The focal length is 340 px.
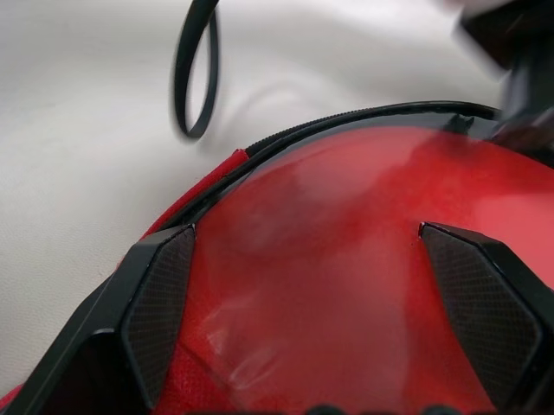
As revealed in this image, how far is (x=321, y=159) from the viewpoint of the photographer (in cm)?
11.9

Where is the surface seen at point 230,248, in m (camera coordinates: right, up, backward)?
(-0.012, -0.012, -0.099)

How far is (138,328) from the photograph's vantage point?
0.063 metres

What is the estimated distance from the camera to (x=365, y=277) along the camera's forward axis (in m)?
0.098

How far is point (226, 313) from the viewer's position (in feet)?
0.292

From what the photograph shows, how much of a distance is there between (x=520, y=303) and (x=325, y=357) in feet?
0.149

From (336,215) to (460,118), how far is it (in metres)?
0.073

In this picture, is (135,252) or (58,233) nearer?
(135,252)

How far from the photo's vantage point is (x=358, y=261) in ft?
0.331

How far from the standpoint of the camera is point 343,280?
98mm

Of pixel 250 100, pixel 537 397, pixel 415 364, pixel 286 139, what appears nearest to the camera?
pixel 537 397

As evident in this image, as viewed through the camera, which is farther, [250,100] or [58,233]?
[250,100]

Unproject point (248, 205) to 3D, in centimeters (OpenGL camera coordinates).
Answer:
(-0.8, 0.1, -10.8)

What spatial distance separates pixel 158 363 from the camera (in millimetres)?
69

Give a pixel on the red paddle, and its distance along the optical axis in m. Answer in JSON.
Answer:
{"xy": [363, 260], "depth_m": 0.101}

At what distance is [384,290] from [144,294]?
2.56 inches

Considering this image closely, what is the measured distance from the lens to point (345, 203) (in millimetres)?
111

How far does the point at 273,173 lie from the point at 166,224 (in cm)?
3.8
